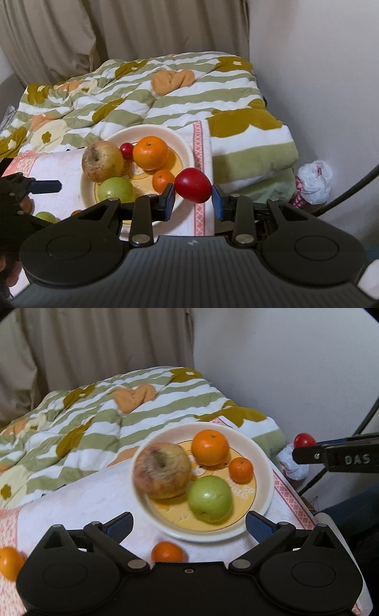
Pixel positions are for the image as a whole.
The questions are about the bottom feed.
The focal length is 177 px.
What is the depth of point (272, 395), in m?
0.67
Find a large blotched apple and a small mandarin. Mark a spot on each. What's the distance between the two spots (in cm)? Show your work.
Large blotched apple: at (162, 470), depth ≈ 19.8 cm
Small mandarin: at (240, 470), depth ≈ 23.8 cm
Difference in the image plane ≈ 10.2 cm
Depth difference = 23.8 − 19.8 = 4.0 cm
Total distance = √(difference in the image plane² + depth difference²) = √(10.2² + 4.0²) = 11.0 cm
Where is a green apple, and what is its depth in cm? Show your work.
Pixel: (209, 497)
Edge pixels: (204, 476), (216, 523)
Span in pixels = √((216 − 204)² + (523 − 476)²) = 49 px
Real span ≈ 5.8 cm
Distance = focal length × real span ÷ span in pixels = 177 × 5.8 ÷ 49 = 21.0 cm
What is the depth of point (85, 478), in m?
0.28
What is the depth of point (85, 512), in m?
0.23
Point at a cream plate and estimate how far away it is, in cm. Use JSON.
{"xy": [265, 459], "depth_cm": 24.6}
